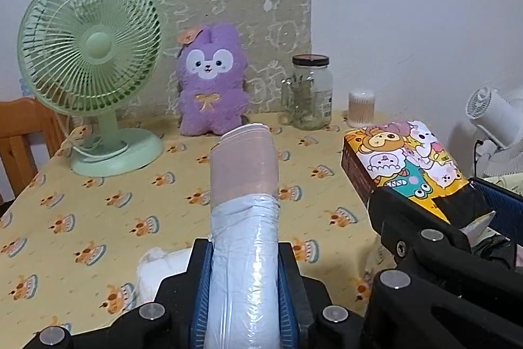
**After a horizontal flip of the picture, would the green desk fan sit further to the left or right than the purple plush toy?
a) right
b) left**
a) right

**Once the image is turned upside down by a half-turn rotation, is the green desk fan on the left or right of the purple plush toy?
a) right
b) left**
a) right

**If the purple plush toy and the green desk fan swapped places, would the purple plush toy look bigger to the camera afterward?
a) no
b) yes**
b) yes

**If pixel size alone were used to judge real size, would that method overestimate or underestimate the purple plush toy relative to the green desk fan?
a) overestimate
b) underestimate**
b) underestimate

